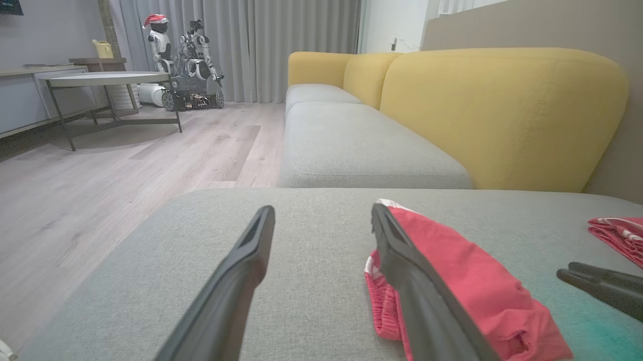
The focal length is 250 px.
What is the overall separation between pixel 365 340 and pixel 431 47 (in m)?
1.873

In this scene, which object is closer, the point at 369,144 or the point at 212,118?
the point at 369,144

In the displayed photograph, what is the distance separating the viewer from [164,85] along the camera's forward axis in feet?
9.150

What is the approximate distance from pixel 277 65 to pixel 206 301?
12.663 feet

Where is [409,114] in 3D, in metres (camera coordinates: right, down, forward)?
(0.433, -0.380, 1.200)

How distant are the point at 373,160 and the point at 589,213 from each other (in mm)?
463

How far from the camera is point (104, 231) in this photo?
0.897 m

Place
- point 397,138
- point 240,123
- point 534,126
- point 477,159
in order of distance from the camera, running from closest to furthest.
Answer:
point 534,126 → point 477,159 → point 397,138 → point 240,123

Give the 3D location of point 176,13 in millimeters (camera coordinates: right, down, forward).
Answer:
(-1824, -2244, 2988)

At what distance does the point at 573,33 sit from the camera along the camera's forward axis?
2.418ft

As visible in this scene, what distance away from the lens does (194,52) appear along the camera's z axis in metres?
2.865

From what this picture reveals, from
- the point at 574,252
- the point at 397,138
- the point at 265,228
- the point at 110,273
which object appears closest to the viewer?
the point at 265,228

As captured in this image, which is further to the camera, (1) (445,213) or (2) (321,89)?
(2) (321,89)

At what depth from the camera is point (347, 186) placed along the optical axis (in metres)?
0.657

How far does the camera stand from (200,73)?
9.611 ft

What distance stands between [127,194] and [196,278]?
1.157 meters

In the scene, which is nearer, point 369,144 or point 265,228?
point 265,228

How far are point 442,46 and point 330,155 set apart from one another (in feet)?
4.256

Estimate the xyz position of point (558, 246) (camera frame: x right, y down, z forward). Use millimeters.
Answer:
(341, 80, 339)

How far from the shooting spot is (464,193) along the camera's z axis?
502 millimetres

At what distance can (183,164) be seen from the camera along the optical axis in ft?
4.821

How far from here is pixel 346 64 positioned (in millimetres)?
2619

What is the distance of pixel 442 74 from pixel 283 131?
1524mm
